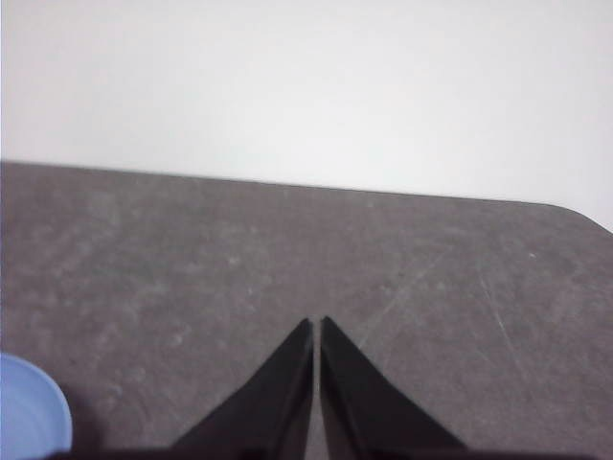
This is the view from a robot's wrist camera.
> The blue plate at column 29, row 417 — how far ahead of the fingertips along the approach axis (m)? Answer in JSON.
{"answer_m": 0.096}
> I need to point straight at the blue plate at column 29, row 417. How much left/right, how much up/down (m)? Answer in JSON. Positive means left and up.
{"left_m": 0.171, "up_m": -0.127}
